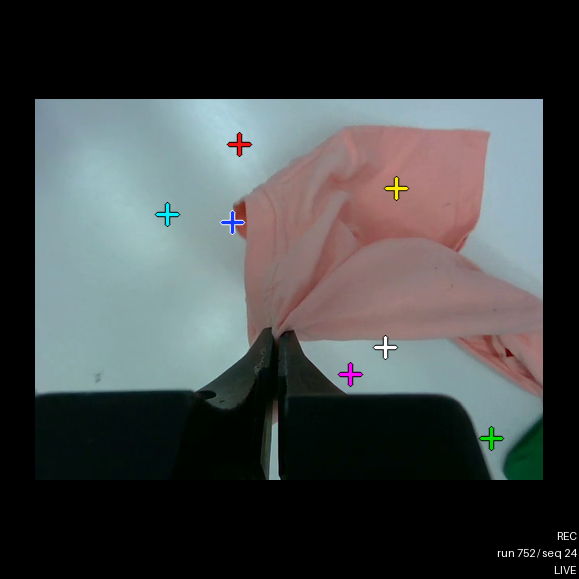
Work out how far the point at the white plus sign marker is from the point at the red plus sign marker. about 29.7 centimeters
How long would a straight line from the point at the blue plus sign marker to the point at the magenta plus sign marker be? about 24.1 centimeters
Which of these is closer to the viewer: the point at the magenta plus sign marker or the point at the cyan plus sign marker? the point at the cyan plus sign marker
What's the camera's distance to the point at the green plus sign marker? about 46.1 centimeters
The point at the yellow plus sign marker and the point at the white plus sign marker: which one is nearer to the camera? the point at the yellow plus sign marker
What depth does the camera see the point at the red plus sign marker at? about 33.5 centimeters
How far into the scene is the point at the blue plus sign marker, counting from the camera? about 35.2 centimeters
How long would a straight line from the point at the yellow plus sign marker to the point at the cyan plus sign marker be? about 25.1 centimeters
